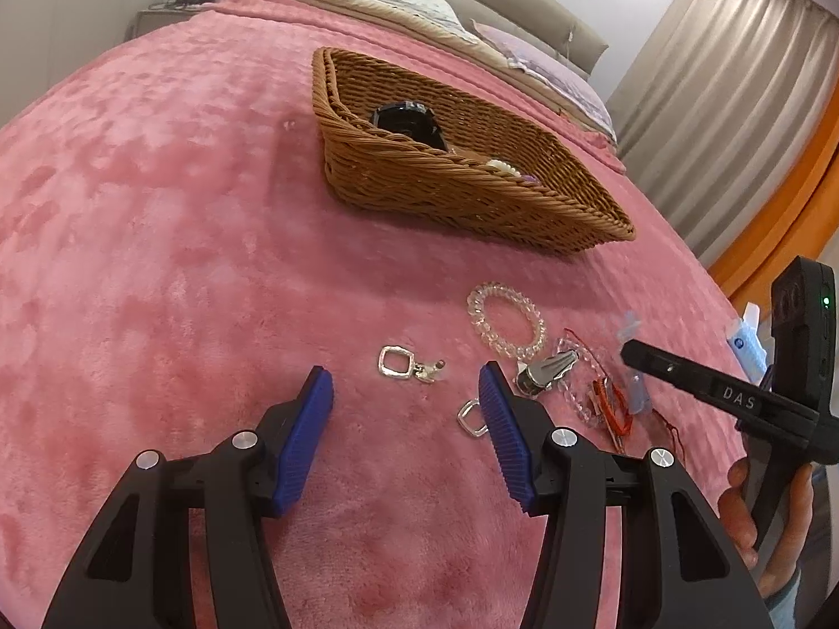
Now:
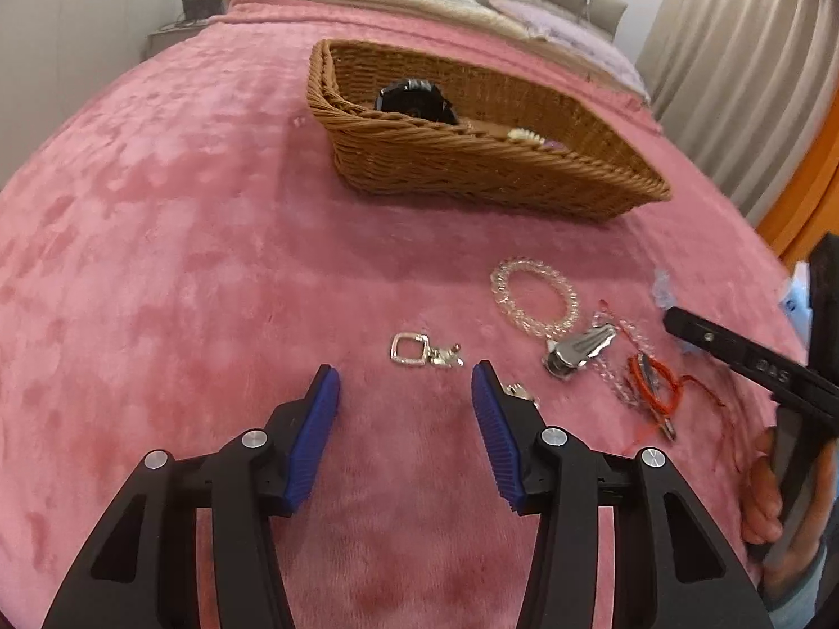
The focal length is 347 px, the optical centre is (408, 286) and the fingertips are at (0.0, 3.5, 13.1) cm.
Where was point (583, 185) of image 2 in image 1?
[556, 220]
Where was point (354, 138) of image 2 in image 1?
[357, 152]
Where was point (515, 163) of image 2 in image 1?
[500, 194]
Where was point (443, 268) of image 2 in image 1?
[425, 288]
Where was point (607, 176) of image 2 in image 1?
[580, 214]
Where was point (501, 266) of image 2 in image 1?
[478, 289]
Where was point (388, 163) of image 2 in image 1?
[382, 181]
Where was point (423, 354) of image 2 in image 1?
[408, 368]
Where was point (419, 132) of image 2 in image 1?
[420, 156]
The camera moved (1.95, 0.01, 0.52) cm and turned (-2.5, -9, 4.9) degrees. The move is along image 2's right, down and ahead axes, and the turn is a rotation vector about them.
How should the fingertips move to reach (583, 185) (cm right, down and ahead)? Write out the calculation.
Match in image 1: (556, 220)
Lens distortion: too large to triangulate
Depth: about 20.8 cm
Right of the camera: about 11.9 cm
Down from the camera: about -6.9 cm
Offset = (right, down, depth) - fingertips = (11.9, -6.9, 20.8) - (0.0, 3.5, 13.1) = (11.9, -10.4, 7.7) cm
Between the fingers? no
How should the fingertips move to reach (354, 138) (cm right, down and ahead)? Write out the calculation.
Match in image 1: (357, 152)
Lens distortion: small
Without the rotation = (357, 152) rotated by (2.5, 9, -4.9) degrees = (399, 139)
Shift in x = 399 - 354 = 45 px
Pixels from centre = 399 - 408 = -9 px
Depth = (focal length * move right - pixels from centre * move ahead) / shift = (347 * 1.95 - (-9) * 0.52) / 45 = (676.65 - (-4.68)) / 45 = 681.33 / 45 = 15.1 cm
Right of the camera: about -2.6 cm
Down from the camera: about -7.0 cm
Offset = (right, down, depth) - fingertips = (-2.6, -7.0, 15.1) - (0.0, 3.5, 13.1) = (-2.6, -10.5, 2.0) cm
Between the fingers? no
